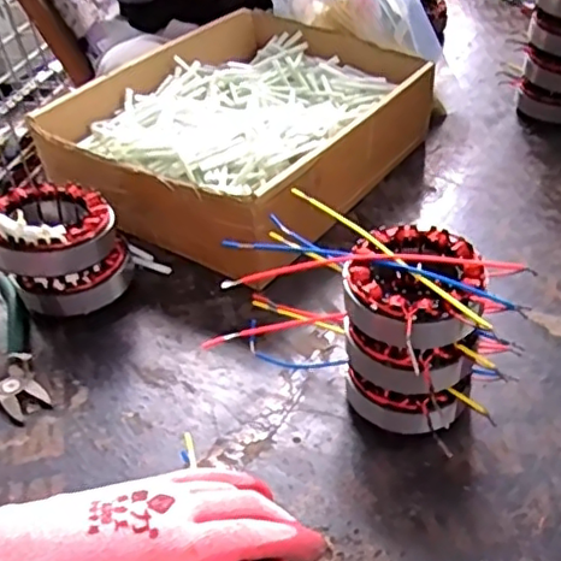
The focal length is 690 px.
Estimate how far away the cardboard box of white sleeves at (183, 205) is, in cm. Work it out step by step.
Endpoints: (119, 222), (434, 65)
Actual size: about 34.5 cm
Apparent size = sqrt((434 - 119)^2 + (222 - 65)^2) = 352 px
Depth = focal length * actual size / apparent size = 690 * 34.5 / 352 = 67.6 cm
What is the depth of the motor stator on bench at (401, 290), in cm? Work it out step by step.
Endpoints: (342, 279), (487, 279)
Actual size: about 9.1 cm
Apparent size = 487 - 342 = 145 px
Depth = focal length * actual size / apparent size = 690 * 9.1 / 145 = 43.3 cm
